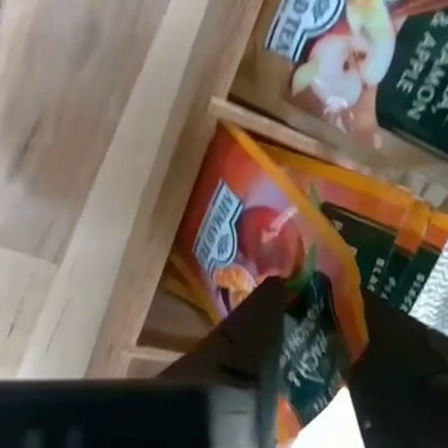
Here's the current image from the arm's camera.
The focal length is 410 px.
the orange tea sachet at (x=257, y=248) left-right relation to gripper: left
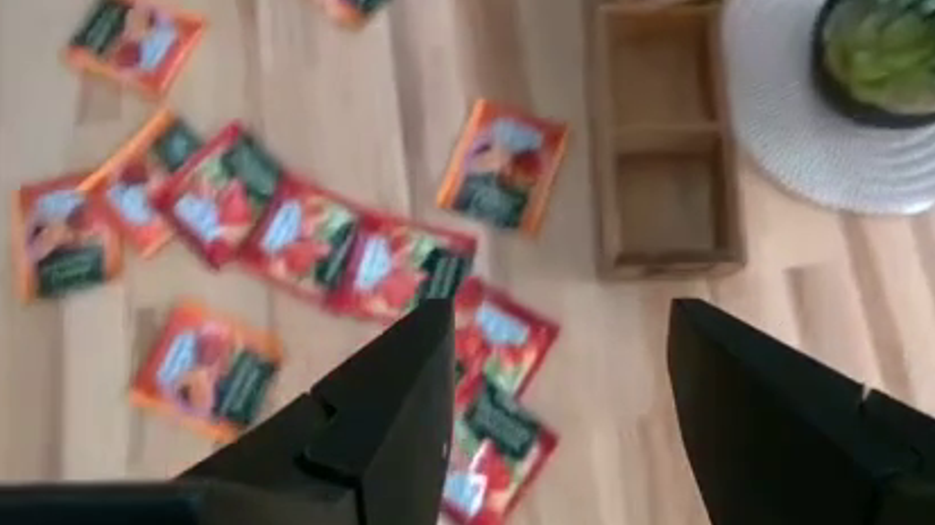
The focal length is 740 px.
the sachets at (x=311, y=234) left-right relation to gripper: left
